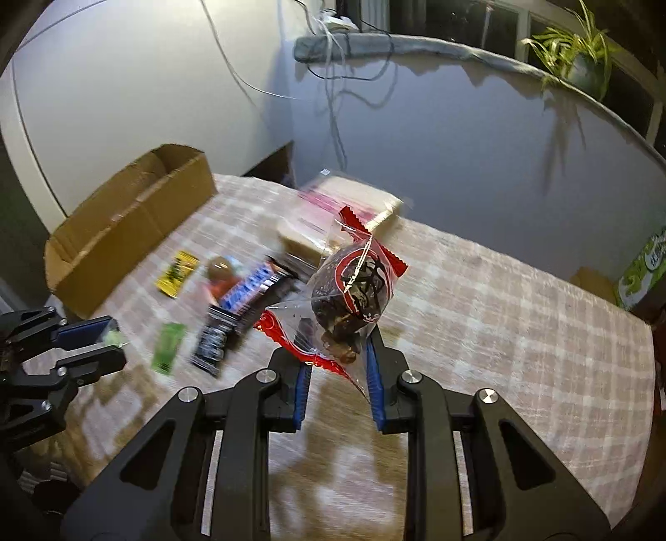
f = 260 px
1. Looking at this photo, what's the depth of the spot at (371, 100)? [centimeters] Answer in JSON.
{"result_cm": 52.9}
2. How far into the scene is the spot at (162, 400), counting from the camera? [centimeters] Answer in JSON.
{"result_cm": 14.2}
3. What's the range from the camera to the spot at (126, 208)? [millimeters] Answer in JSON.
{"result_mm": 312}
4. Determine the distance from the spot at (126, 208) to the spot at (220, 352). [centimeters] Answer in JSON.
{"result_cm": 33.7}
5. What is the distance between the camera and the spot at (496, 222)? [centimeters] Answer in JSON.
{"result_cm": 57.7}
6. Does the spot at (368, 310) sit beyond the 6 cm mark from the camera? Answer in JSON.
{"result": true}
